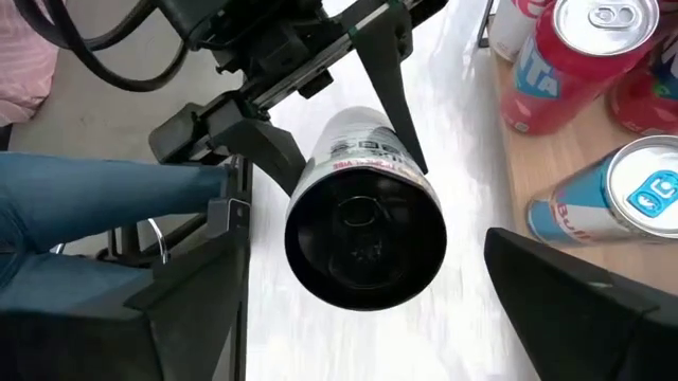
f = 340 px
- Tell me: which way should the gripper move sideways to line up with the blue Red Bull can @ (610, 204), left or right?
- Right.
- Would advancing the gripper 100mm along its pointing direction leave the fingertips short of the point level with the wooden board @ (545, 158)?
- Yep.
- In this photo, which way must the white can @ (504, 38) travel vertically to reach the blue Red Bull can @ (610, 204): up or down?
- Down.
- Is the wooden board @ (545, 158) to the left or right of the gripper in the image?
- Right.
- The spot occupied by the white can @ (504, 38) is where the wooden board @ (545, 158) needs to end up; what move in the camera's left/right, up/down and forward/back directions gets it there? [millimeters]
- Left 36mm, up 106mm and back 1mm.
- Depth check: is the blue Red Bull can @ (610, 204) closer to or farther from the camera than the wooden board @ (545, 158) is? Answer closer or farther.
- Closer.
